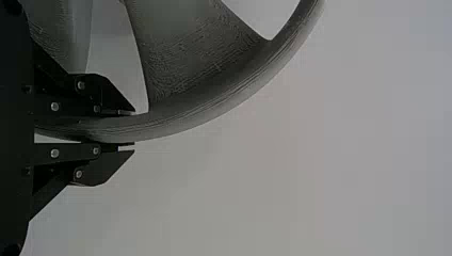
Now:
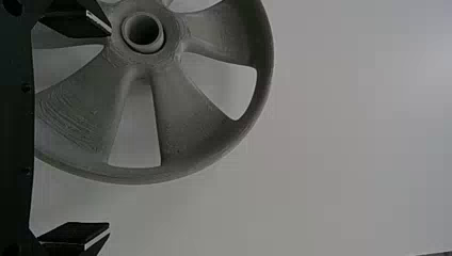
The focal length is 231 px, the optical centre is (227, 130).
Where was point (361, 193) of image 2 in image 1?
[430, 203]
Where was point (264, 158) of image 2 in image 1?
[291, 133]
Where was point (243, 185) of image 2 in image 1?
[256, 165]
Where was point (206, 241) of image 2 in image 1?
[197, 229]
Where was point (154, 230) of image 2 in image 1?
[135, 204]
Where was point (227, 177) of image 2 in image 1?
[236, 152]
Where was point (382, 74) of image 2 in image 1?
out of view
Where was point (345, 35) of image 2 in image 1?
out of view
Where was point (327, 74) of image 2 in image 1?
[403, 24]
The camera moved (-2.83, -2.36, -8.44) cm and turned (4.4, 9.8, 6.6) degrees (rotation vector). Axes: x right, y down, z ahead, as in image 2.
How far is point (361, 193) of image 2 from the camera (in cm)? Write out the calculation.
Same point in image 1: (430, 203)
Lens distortion: small
With the camera's turn undone = (430, 203) rotated by (-4.4, -9.8, -6.6) degrees = (379, 193)
Disparity in x = 379 - 361 = 18 px
Pixels from centre = 379 - 227 = 152 px
Depth = (focal length × move right - pixels from centre × move ahead) / disparity = (231 × (-2.83) - 152 × (-8.44)) / 18 = (-653.73 - (-1282.88)) / 18 = 629.15 / 18 = 35.0 cm
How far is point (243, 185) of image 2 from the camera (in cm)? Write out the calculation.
Same point in image 1: (256, 165)
Lens distortion: small
With the camera's turn undone = (256, 165) rotated by (-4.4, -9.8, -6.6) degrees = (221, 182)
Disparity in x = 221 - 243 = -22 px
Pixels from centre = 221 - 227 = -6 px
Depth = (focal length × move right - pixels from centre × move ahead) / disparity = (231 × (-2.83) - (-6) × (-8.44)) / (-22) = (-653.73 - 50.64) / (-22) = -704.37 / (-22) = 32.0 cm
